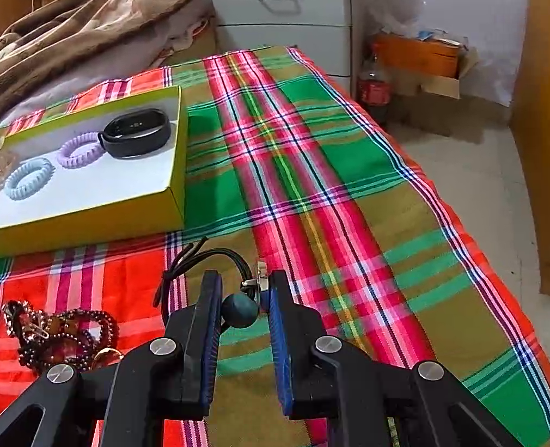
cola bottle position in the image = 374,86
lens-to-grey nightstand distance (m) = 0.736
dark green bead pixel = 239,311
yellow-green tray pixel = 63,221
